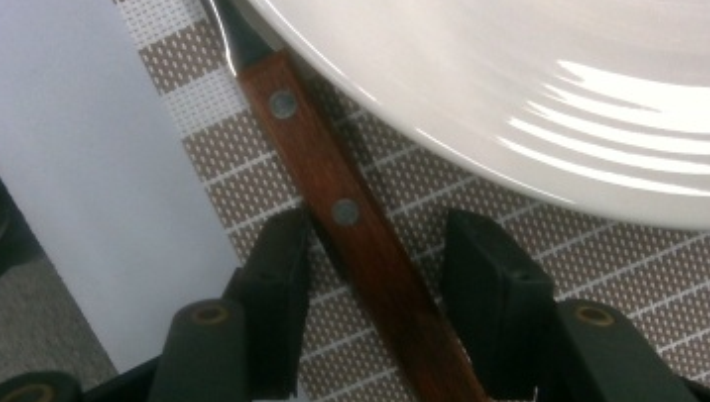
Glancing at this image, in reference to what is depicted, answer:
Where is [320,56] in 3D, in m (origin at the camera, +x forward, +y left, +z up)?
(0.067, 0.005, 0.022)

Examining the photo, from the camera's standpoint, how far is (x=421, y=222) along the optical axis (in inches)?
4.37

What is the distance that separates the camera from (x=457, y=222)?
0.089m

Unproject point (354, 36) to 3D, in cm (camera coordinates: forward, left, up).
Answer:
(7.0, 0.0, 2.6)

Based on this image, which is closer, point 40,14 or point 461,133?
point 461,133

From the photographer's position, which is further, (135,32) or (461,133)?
(135,32)

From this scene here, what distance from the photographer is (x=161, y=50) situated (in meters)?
0.101

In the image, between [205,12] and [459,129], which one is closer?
[459,129]

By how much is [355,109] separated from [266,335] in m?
0.060

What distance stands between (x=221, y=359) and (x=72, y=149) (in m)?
0.079

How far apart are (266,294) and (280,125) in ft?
0.142

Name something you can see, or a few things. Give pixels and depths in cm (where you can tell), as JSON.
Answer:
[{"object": "plate", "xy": [554, 66]}, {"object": "striped mat", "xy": [603, 274], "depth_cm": 11.5}]

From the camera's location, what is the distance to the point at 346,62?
0.069 m

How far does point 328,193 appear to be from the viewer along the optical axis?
0.313ft

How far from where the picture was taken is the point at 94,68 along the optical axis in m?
0.101

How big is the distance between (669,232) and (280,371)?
0.106 metres

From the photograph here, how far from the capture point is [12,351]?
2.366ft

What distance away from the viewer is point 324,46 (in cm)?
6.8
